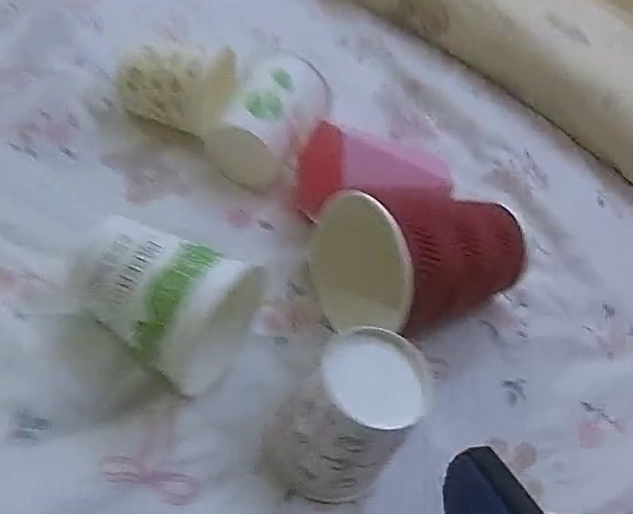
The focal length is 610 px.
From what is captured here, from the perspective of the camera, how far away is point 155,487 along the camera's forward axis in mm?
265

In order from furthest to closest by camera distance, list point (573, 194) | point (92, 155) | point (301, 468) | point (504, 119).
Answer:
point (504, 119), point (573, 194), point (92, 155), point (301, 468)

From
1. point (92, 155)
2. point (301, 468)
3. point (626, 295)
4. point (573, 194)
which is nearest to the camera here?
point (301, 468)

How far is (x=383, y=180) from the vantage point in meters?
0.377

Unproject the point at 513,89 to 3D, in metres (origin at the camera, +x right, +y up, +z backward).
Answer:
(0.200, 0.163, -0.568)

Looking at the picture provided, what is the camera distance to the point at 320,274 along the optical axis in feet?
1.227

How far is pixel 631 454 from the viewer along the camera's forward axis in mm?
356

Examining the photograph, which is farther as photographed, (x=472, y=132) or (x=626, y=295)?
(x=472, y=132)

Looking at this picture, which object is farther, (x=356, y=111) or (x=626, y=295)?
(x=356, y=111)

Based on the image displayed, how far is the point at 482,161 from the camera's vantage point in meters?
0.503

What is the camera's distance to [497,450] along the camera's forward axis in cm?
33.8

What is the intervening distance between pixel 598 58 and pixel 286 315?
426mm

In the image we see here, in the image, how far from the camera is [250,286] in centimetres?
30.3

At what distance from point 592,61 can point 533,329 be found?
297mm

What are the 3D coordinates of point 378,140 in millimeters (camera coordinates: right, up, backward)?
(42, 75, -391)

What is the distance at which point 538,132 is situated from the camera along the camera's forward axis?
544 millimetres

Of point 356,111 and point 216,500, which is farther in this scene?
point 356,111

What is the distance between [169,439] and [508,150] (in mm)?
377

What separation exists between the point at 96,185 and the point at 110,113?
0.075 meters

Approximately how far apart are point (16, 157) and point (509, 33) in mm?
455

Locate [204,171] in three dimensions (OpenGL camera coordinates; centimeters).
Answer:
(-7.6, 5.9, -40.8)

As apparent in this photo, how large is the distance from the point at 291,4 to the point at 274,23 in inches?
1.88

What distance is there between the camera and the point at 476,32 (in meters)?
0.560
